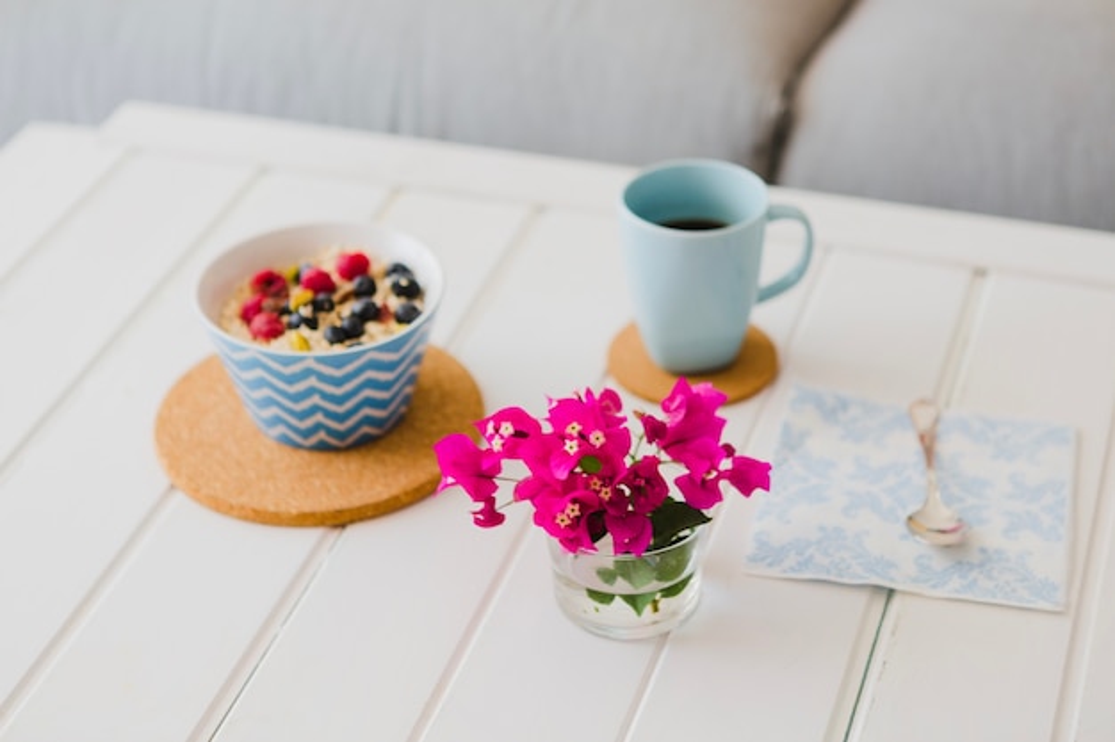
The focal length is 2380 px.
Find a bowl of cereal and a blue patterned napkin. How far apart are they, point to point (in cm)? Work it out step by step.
Bowl of cereal: at (323, 328), depth ~ 133.3 cm
Blue patterned napkin: at (886, 483), depth ~ 131.6 cm
Offset across the image ~ 32.5 cm
Depth offset = 133.3 - 131.6 = 1.7 cm
Straight-line distance = sqrt(offset across the image**2 + depth offset**2) = sqrt(32.5**2 + 1.7**2) = 32.5 cm
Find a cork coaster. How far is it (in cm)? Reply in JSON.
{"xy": [305, 475], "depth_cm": 133.0}
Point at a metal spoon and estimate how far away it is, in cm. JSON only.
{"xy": [932, 508], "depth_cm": 128.6}
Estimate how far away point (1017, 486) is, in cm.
130.9
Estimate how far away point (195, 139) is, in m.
1.673
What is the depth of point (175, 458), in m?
1.345
